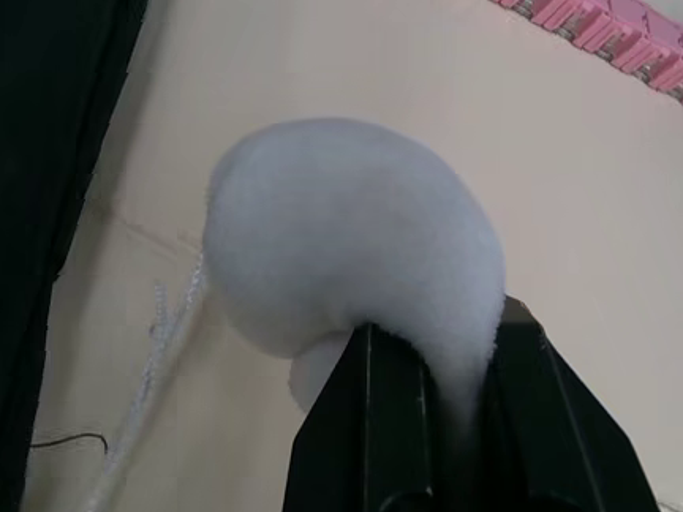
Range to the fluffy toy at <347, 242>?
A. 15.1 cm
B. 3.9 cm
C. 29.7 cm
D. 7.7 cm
D. 7.7 cm

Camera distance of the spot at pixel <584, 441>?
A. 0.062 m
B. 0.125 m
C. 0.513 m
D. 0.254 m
A. 0.062 m

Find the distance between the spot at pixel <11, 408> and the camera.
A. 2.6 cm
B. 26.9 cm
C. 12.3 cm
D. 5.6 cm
C. 12.3 cm

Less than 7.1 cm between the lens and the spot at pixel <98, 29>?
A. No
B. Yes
A. No

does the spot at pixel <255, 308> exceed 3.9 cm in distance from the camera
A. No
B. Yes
B. Yes

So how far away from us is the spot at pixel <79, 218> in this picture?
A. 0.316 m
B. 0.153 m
B. 0.153 m

